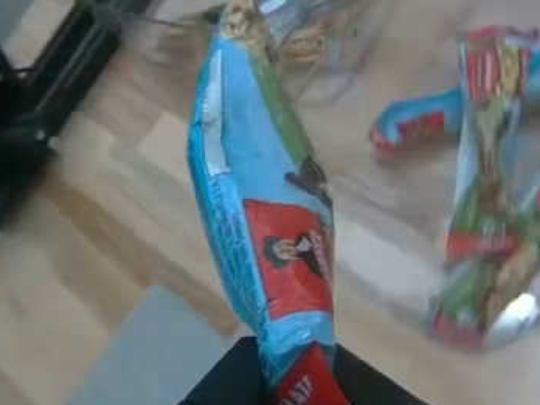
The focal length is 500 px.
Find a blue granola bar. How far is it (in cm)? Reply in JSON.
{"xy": [255, 222], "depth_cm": 9.1}
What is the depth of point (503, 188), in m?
0.278
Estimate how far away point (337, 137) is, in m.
0.365
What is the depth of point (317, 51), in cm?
37.7
